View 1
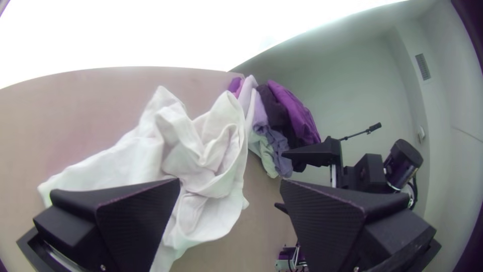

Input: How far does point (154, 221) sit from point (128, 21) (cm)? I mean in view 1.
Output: 40.9 cm.
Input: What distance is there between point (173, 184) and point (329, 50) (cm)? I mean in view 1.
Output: 181.6 cm.
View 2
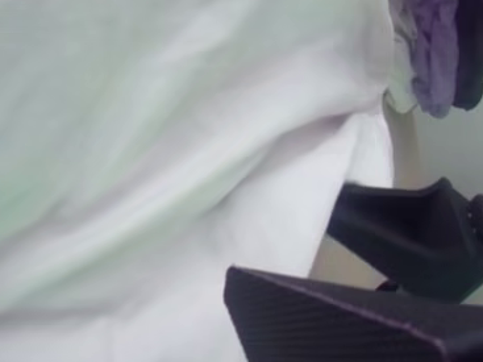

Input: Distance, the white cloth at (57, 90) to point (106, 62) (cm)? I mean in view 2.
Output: 1.7 cm.
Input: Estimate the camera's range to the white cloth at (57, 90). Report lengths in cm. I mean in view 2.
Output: 10.8 cm.
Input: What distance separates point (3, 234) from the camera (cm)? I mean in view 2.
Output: 11.1 cm.
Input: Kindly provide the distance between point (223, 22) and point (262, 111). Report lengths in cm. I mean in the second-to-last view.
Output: 34.5 cm.
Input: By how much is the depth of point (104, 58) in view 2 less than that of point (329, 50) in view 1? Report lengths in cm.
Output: 120.3 cm.
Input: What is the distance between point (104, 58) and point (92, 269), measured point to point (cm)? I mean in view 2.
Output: 6.1 cm.
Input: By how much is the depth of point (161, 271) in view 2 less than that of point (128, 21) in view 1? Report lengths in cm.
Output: 12.5 cm.
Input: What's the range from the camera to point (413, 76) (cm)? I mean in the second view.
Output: 47.6 cm.
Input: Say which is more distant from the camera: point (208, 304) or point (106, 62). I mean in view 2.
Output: Point (208, 304).
